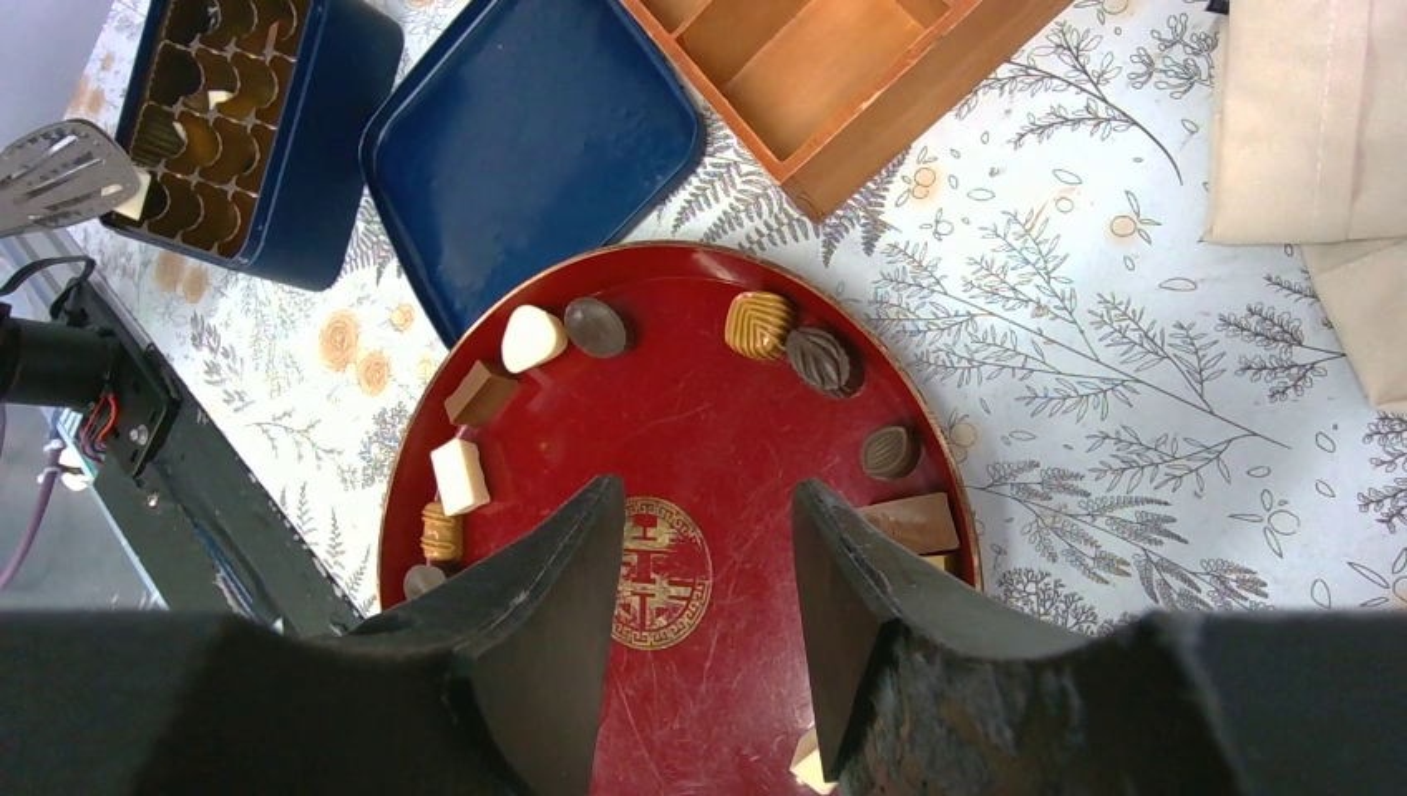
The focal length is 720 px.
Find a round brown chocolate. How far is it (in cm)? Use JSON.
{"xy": [598, 332], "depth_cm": 33.9}
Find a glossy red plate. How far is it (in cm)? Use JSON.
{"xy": [701, 422], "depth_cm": 32.9}
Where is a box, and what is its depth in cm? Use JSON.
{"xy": [828, 75], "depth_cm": 31.9}
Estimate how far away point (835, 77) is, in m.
0.32
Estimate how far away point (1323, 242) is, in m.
0.23
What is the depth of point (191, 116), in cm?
47.8
